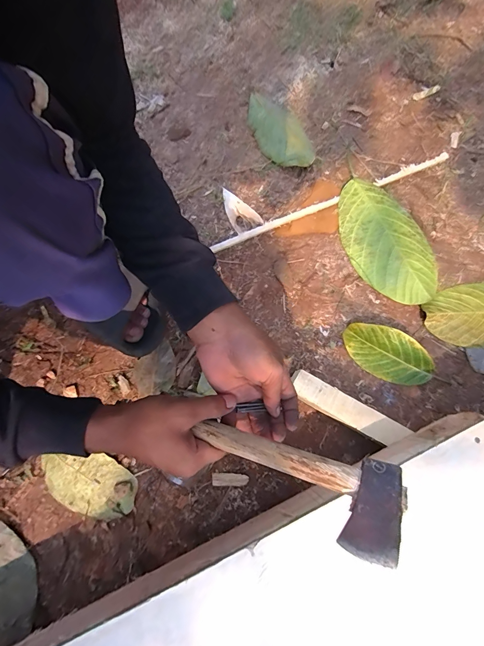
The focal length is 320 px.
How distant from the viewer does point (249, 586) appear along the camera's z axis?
0.34 m

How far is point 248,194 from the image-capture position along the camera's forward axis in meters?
0.59

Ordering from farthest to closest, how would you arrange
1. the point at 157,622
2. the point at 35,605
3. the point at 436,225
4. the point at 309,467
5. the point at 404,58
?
1. the point at 404,58
2. the point at 436,225
3. the point at 35,605
4. the point at 157,622
5. the point at 309,467

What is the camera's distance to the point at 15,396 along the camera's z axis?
298mm

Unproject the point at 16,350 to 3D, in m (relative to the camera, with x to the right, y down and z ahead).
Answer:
(-0.364, 0.045, 0.522)

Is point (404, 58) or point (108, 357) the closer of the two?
point (108, 357)

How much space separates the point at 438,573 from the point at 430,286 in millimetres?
387

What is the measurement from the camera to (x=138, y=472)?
48.3cm

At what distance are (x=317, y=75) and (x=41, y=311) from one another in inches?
26.82

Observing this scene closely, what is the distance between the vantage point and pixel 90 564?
0.46 metres

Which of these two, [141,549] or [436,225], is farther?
[436,225]

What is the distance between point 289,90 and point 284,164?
19.0cm

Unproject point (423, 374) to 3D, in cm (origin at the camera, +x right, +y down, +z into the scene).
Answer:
(28.2, 8.1, 50.0)

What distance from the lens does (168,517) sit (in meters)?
0.47

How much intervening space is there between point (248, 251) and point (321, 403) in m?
0.28

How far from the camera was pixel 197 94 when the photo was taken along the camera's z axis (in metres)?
0.64

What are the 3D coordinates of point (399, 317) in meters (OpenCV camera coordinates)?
(0.263, -0.010, 0.539)

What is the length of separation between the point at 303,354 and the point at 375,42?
0.66 meters

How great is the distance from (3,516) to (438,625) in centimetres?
56.9

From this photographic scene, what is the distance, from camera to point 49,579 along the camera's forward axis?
0.45 m

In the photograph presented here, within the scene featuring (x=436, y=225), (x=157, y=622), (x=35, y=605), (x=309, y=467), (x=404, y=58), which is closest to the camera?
(x=309, y=467)

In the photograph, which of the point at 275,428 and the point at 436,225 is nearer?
the point at 275,428

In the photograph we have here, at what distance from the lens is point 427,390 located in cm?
50.7
